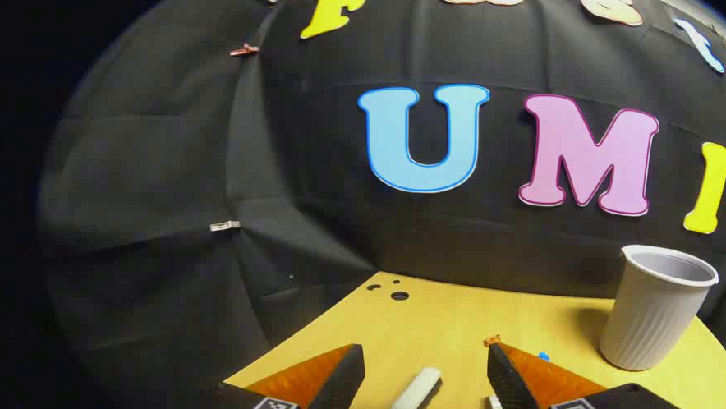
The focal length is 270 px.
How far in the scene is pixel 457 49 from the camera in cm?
52.8

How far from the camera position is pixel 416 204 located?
2.310 ft

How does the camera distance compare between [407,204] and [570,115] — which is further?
[407,204]

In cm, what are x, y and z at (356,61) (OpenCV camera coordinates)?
(-4.4, -47.5, 66.7)

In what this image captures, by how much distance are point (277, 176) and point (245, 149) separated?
163 millimetres

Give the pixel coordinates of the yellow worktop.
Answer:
(457, 315)

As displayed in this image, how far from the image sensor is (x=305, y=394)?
8.4 centimetres

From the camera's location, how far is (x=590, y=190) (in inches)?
17.60

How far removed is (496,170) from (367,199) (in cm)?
37.6

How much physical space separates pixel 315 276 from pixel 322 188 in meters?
0.346

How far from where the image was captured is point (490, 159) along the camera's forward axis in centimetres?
57.3

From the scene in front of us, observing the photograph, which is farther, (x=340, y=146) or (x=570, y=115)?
(x=340, y=146)

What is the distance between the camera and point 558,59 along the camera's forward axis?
0.413m

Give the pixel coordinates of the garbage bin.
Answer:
(654, 309)

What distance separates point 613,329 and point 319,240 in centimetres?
89.9

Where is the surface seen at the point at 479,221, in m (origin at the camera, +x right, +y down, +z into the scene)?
(0.299, 0.046, 0.630)

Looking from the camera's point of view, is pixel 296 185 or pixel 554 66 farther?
pixel 296 185

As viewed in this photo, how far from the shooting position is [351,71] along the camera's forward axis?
68.5cm

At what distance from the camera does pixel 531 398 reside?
61 millimetres
